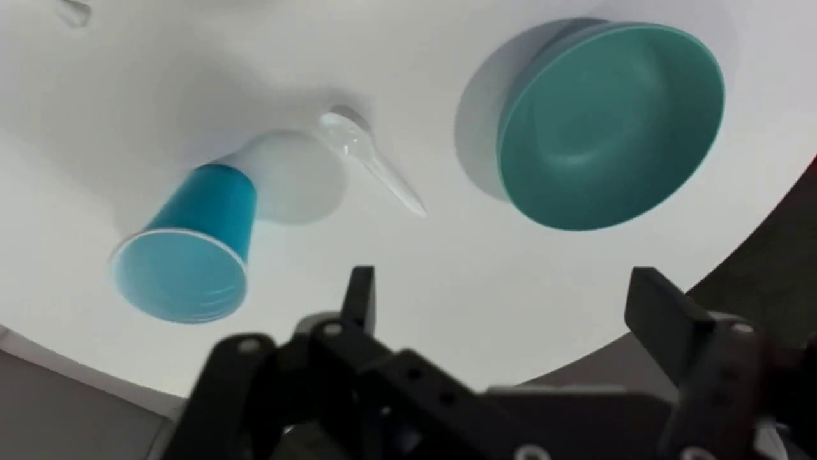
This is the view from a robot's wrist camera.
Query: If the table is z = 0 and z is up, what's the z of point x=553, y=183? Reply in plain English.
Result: It's 2.0 centimeters up.
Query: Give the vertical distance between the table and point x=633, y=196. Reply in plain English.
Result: Its height is 4.4 centimeters.
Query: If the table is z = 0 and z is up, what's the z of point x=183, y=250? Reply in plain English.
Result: It's 11.7 centimeters up.
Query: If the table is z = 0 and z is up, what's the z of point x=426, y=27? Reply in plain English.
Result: It's 0.0 centimeters up.
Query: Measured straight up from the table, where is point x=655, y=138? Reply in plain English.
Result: It's 1.7 centimeters up.
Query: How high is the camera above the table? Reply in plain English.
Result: It's 37.1 centimeters up.
